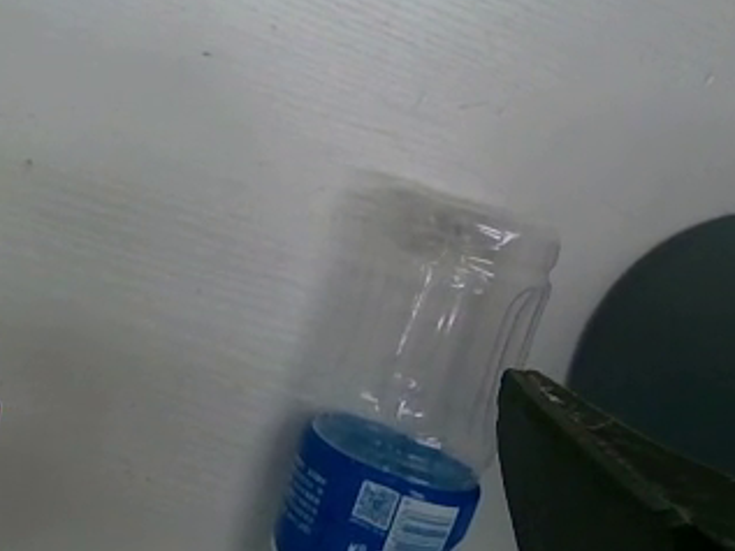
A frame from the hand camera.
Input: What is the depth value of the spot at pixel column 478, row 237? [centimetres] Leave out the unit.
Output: 35.7
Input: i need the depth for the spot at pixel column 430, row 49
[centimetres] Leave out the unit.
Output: 33.8
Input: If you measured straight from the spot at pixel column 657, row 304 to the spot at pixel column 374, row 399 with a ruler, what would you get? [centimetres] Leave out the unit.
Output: 11.2
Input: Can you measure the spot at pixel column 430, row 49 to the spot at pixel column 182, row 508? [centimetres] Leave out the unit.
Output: 20.0
